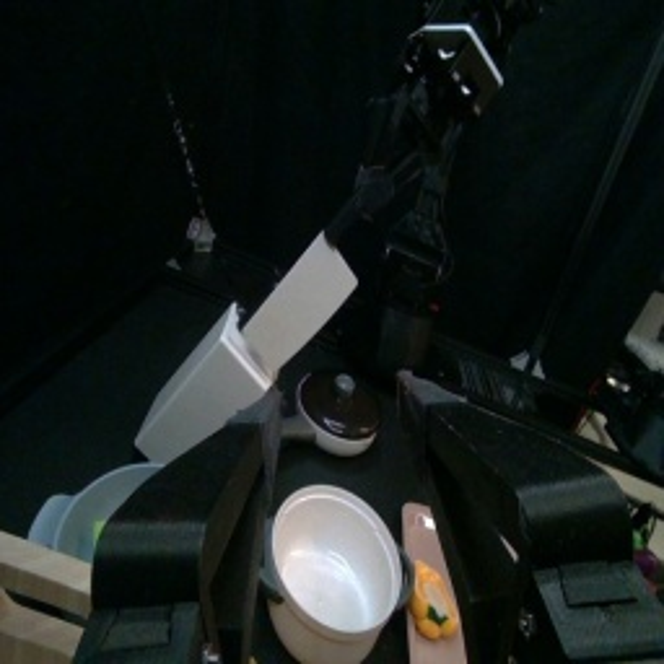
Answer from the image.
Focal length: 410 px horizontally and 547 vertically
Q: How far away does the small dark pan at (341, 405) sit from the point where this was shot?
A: 56.3 centimeters.
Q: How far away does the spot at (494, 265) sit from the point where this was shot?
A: 97.1 centimeters.
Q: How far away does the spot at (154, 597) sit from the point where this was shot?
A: 6.9 centimeters.
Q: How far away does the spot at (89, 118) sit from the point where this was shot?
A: 52.8 centimeters.
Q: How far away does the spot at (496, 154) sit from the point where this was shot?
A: 90.4 centimeters.
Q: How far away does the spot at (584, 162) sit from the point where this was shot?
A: 88.0 centimeters.
